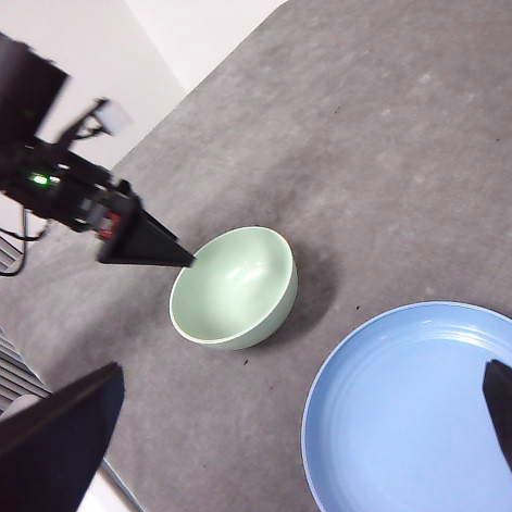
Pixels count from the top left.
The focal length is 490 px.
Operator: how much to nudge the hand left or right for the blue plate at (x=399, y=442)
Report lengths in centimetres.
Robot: 7.3 centimetres right
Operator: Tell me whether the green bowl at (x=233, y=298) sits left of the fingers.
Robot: Yep
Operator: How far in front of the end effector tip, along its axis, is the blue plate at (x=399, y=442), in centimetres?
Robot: 19.4 centimetres
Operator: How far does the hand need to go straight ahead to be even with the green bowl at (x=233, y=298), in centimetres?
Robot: 37.7 centimetres
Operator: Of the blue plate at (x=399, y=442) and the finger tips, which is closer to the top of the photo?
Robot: The finger tips
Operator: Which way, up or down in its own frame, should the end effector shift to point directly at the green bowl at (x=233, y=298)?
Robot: Down
